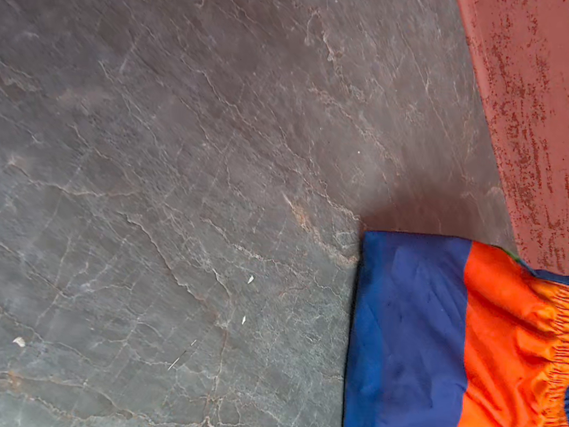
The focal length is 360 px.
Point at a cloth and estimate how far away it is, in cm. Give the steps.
Pixel: (465, 362)
Edge pixels: (345, 396), (566, 422)
Size in pixels = sqrt((566 - 345)^2 + (422 - 396)^2) = 223 px
True size ≈ 19.4 cm
Depth = focal length * true size / size in pixels = 360 * 19.4 / 223 = 31.3 cm
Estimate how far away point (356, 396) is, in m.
0.338
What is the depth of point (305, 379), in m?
0.320
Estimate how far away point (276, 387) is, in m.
0.302
